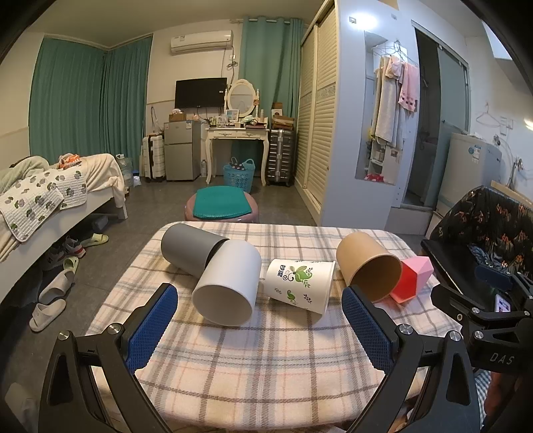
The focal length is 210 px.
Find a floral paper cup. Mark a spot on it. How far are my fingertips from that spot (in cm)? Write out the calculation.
Where the fingertips would meet: at (258, 281), depth ≈ 13.1 cm
Floral paper cup: at (301, 284), depth ≈ 22.7 cm
Forward = object depth - fingertip depth = 22.7 - 13.1 = 9.6 cm
Right of the fingertips ≈ 4.9 cm
Down from the fingertips ≈ 3.0 cm
Total distance = √(forward² + right² + down²) = √(9.6² + 4.9² + 3.0²) = 11.2 cm
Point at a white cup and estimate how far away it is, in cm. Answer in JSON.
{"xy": [230, 283], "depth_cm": 20.1}
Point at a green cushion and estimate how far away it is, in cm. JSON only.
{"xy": [221, 207], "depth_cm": 65.3}
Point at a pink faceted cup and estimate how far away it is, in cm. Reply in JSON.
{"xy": [415, 278], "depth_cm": 22.6}
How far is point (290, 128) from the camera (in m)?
2.215
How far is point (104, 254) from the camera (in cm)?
108.1
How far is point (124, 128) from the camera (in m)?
2.538
